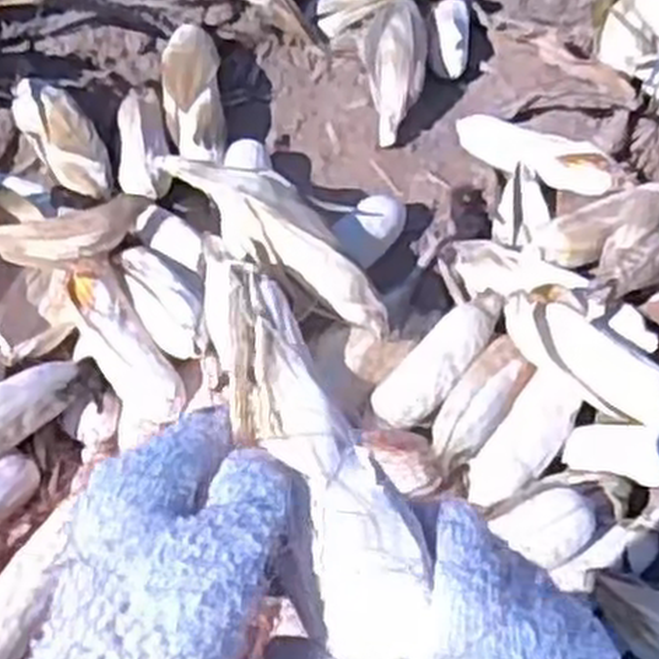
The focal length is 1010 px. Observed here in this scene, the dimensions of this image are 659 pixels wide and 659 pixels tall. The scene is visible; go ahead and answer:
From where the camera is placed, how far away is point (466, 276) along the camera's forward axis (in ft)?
3.498

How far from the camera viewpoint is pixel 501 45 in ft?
4.354

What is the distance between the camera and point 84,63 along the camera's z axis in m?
1.218

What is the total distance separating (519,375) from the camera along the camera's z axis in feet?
3.138

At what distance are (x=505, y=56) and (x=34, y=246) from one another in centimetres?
68.6

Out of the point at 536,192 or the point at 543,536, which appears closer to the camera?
the point at 543,536

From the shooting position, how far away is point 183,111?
3.638 feet

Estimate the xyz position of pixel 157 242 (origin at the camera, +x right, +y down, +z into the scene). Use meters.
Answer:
(-0.176, -0.089, 1.020)

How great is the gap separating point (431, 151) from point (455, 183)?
0.202 feet

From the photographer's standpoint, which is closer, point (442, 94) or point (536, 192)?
point (536, 192)

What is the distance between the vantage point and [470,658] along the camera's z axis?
337mm

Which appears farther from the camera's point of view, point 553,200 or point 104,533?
point 553,200

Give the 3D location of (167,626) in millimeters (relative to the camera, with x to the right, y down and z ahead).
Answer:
(-48, 88, 300)

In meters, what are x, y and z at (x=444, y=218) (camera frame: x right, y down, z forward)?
(0.126, -0.123, 1.131)

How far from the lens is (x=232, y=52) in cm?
125.9

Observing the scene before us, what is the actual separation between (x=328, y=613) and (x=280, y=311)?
0.546 metres

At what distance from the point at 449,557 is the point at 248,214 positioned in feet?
2.170

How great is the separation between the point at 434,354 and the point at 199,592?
2.177ft

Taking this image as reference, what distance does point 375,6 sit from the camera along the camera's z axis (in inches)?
50.42

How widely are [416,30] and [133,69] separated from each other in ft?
1.162

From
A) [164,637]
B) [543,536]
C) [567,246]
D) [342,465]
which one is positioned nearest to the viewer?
[164,637]

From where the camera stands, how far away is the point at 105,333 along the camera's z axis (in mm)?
901

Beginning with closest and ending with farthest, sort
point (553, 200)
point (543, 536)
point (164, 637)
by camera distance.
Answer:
point (164, 637) < point (543, 536) < point (553, 200)
